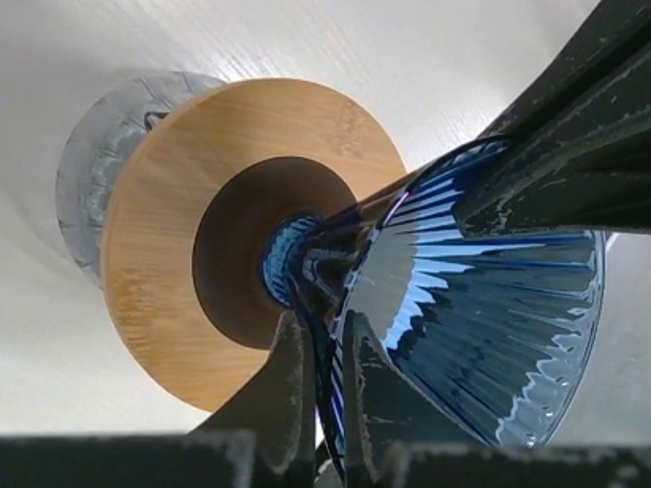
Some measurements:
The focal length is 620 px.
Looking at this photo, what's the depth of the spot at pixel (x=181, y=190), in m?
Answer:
0.204
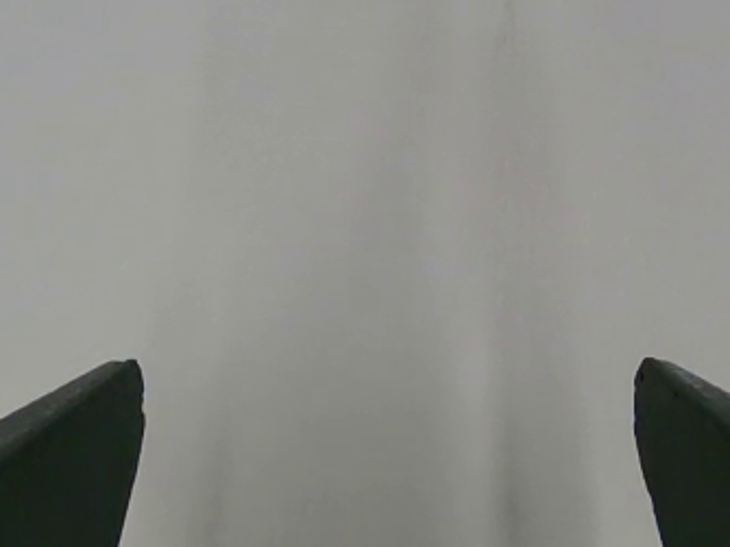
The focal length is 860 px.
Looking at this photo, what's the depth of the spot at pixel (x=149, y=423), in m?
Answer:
0.311
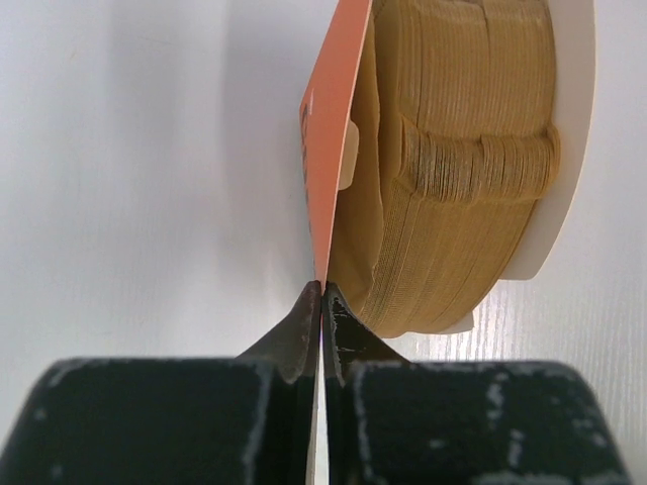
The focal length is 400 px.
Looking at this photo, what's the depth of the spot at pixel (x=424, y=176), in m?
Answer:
0.207
